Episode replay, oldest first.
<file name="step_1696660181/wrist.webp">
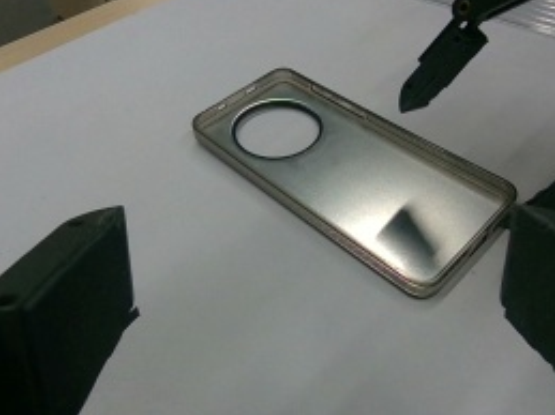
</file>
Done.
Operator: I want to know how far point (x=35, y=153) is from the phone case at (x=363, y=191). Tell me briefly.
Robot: Best guess: 20.0 cm.
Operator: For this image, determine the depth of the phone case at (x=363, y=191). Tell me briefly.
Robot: About 24.0 cm.
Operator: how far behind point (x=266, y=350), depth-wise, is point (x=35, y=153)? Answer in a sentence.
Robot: Point (x=35, y=153) is 10.0 cm farther back.
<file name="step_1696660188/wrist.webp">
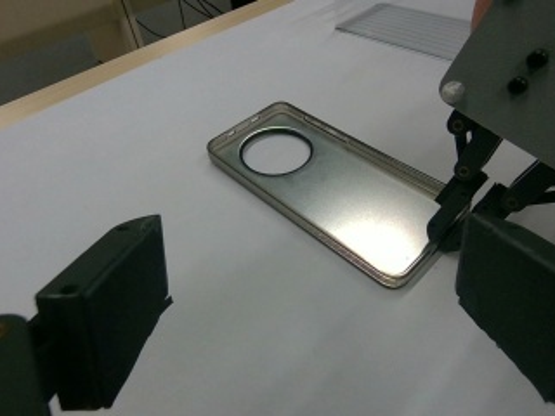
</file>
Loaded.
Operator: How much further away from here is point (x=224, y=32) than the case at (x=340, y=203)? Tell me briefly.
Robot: Around 21.5 cm deeper.
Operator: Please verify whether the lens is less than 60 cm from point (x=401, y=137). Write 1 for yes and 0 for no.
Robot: 1
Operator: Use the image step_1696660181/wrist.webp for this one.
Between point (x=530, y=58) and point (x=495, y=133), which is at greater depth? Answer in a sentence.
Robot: Point (x=530, y=58) is further away.
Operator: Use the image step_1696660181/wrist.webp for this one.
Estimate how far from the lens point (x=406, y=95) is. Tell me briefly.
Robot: About 20.8 cm from the camera.
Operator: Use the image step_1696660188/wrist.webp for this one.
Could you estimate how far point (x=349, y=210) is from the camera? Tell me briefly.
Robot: Somewhere near 23.3 cm.
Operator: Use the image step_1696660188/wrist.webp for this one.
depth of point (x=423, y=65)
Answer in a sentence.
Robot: I'd estimate 35.5 cm.
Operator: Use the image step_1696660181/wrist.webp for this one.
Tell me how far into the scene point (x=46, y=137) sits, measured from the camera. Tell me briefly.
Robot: Roughly 29.4 cm.
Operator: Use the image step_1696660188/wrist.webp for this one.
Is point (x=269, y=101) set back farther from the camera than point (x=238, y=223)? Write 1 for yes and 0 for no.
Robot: 1
